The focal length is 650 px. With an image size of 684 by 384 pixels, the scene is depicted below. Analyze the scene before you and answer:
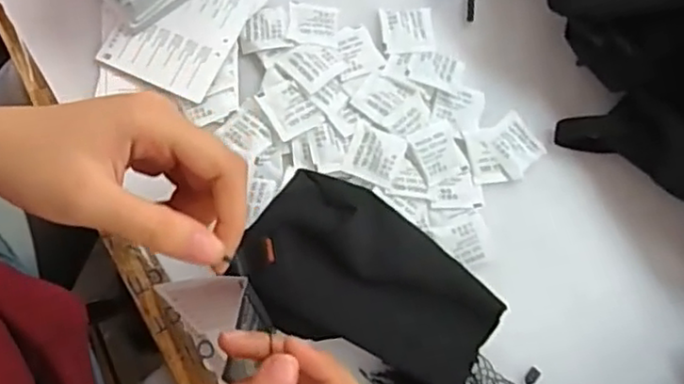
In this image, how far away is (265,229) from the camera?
360 millimetres

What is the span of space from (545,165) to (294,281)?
0.784ft

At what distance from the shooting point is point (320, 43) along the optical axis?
492 millimetres

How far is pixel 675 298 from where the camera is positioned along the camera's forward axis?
506 millimetres

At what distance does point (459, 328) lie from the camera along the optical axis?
42.9 centimetres

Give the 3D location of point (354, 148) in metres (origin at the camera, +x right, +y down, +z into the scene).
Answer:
(0.008, -0.032, 0.479)

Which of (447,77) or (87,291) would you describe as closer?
(447,77)

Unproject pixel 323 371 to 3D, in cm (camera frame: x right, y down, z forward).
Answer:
(-0.9, 7.5, 27.3)

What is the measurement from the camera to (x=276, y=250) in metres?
0.361

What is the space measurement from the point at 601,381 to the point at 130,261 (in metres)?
0.342

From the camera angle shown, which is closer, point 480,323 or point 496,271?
point 480,323

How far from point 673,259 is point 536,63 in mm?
174

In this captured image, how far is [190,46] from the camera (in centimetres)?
48.2

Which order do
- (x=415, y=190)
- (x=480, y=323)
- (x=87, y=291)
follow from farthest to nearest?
(x=87, y=291) → (x=415, y=190) → (x=480, y=323)

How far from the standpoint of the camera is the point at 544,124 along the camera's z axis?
20.42 inches

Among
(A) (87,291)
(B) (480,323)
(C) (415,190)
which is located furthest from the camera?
(A) (87,291)

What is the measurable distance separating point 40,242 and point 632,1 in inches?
18.97

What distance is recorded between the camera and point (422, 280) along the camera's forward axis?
1.339ft

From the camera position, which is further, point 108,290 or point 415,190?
point 108,290

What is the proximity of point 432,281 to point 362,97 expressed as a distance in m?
0.153

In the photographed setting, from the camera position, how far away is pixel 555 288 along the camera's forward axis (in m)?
0.500

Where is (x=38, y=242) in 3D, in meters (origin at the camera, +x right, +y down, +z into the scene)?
(-0.259, 0.043, 0.520)

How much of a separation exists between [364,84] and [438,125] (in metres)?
0.063
